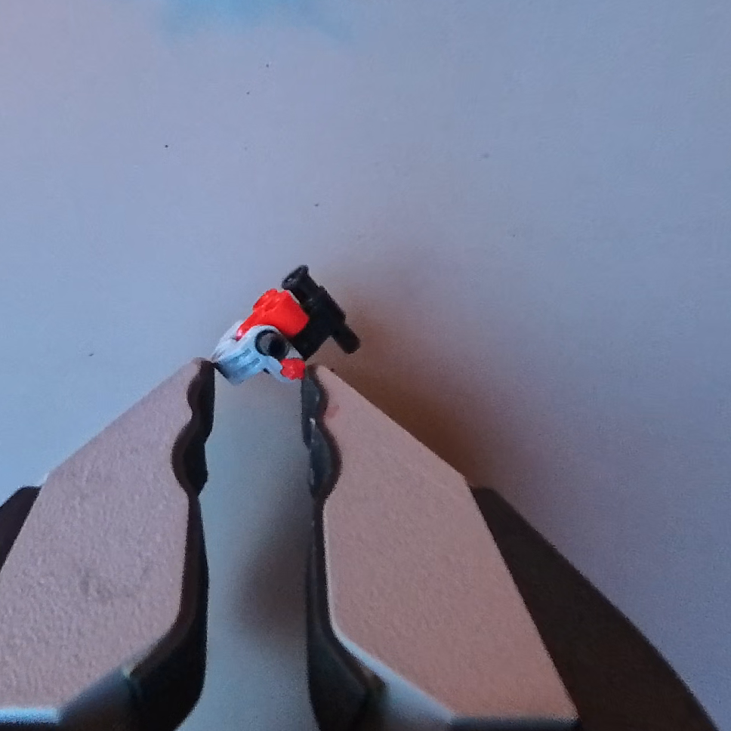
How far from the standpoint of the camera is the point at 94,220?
177 mm

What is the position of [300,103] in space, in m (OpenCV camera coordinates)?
(-0.024, -0.083, 0.204)

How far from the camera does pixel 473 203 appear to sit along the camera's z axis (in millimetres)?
197

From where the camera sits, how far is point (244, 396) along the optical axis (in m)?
0.162

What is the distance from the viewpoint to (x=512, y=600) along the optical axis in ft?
0.256

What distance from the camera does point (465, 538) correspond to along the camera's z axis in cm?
8.7

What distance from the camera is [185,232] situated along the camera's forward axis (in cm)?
18.0

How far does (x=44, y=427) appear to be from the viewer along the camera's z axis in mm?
150

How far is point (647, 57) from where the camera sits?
0.229 meters

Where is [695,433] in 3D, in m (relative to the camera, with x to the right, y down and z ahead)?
(0.084, 0.019, 0.177)

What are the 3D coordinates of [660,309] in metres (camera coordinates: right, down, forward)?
(0.080, -0.014, 0.191)

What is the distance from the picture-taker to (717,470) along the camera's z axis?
174mm
